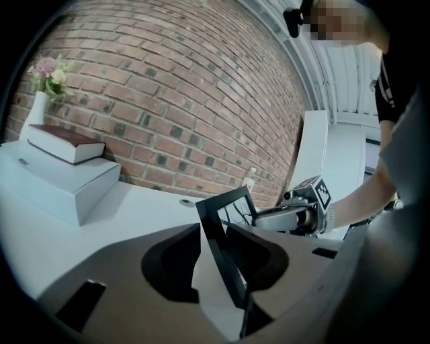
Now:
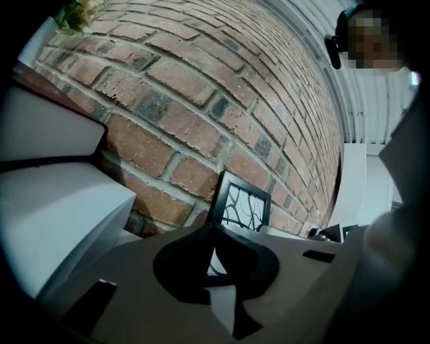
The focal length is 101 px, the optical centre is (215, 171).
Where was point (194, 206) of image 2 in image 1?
[145, 166]
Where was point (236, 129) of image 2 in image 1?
[157, 128]
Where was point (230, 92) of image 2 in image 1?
[151, 110]
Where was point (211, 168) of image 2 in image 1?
[148, 149]
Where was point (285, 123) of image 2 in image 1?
[194, 113]
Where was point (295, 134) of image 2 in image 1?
[206, 117]
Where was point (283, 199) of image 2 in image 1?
[203, 159]
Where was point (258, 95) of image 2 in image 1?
[169, 103]
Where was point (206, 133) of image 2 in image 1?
[143, 134]
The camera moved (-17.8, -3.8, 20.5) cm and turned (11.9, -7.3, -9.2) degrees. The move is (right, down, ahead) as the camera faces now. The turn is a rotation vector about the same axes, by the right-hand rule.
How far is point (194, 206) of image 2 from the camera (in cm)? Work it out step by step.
Same point in image 1: (145, 166)
Lens distortion: too large to triangulate
Estimated depth ~ 15.0 cm
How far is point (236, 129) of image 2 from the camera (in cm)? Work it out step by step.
Same point in image 1: (157, 128)
Lens distortion: too large to triangulate
Estimated depth ~ 16.2 cm
